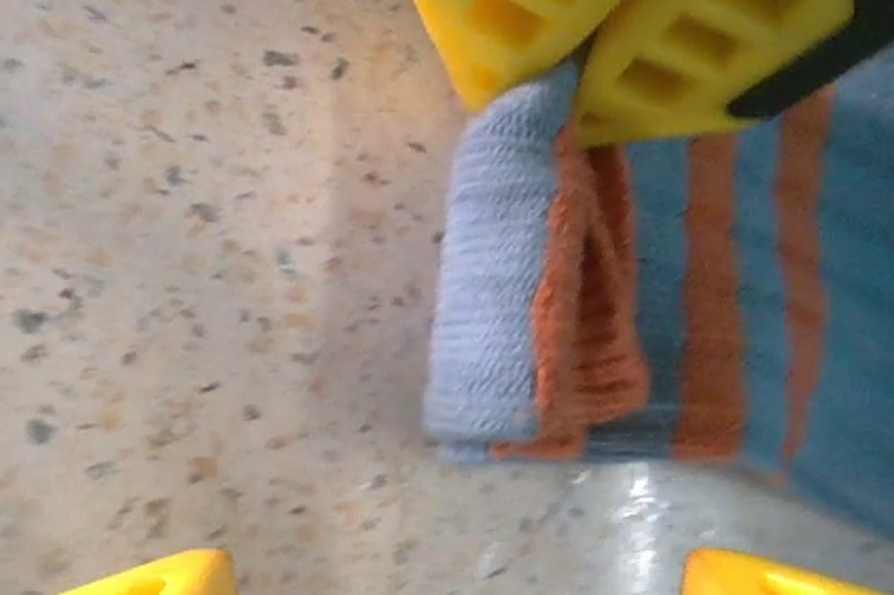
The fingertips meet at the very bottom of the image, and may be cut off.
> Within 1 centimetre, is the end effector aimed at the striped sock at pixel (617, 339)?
No.
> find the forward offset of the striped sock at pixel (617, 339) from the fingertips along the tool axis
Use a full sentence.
To be level with the striped sock at pixel (617, 339), the gripper must still advance 4.5 centimetres.
